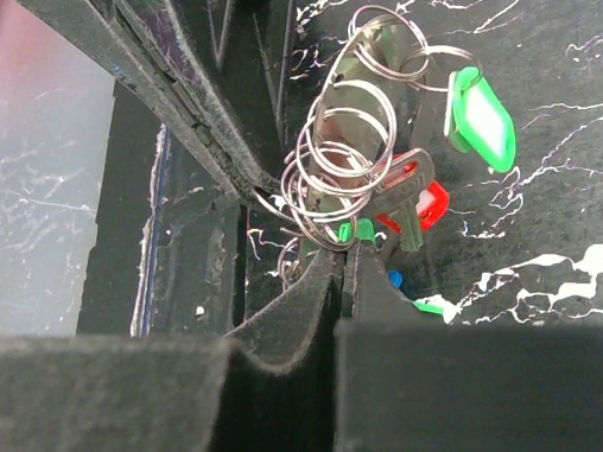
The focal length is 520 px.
(1) What's the approach distance from the fingertips to the red-tagged key? (Unit: inches)
Solution: 1.4
(2) In this picture, the red-tagged key is left of the gripper or right?
Solution: right
